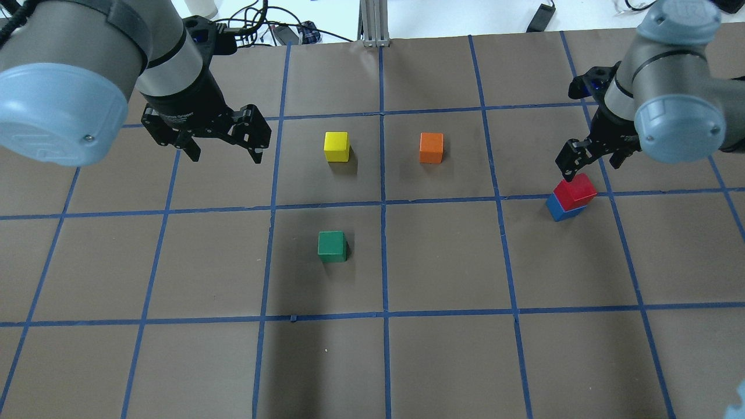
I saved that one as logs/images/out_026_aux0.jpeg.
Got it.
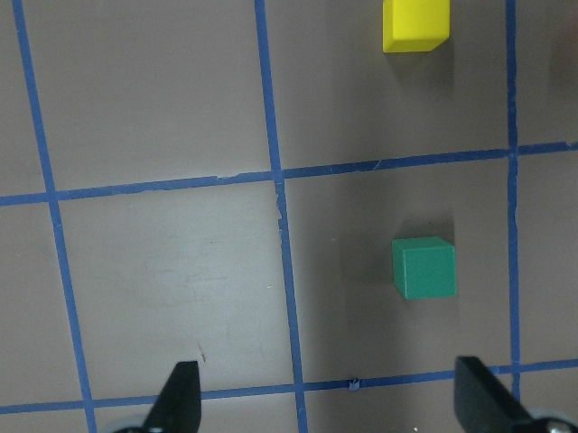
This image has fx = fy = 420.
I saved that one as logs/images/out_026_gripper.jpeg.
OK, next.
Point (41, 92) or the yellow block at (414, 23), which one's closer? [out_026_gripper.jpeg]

The yellow block at (414, 23)

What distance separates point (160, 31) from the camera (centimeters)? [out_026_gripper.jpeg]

41.4 cm

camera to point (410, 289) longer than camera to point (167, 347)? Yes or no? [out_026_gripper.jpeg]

No

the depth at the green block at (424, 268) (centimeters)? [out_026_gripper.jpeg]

39.7 cm

